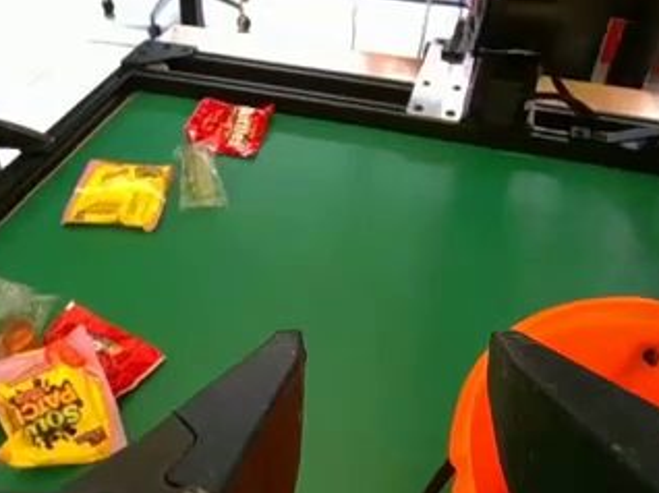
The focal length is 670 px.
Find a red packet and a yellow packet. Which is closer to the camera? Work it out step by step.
Red packet: pixel (228, 127), depth: about 61.3 cm
Yellow packet: pixel (117, 197), depth: about 52.0 cm
Comparison: 52.0 < 61.3
Answer: yellow packet
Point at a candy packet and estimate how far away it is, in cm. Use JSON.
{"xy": [199, 181], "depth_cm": 55.1}
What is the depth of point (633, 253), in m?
0.50
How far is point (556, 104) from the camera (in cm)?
64.4
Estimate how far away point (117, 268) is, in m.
0.47
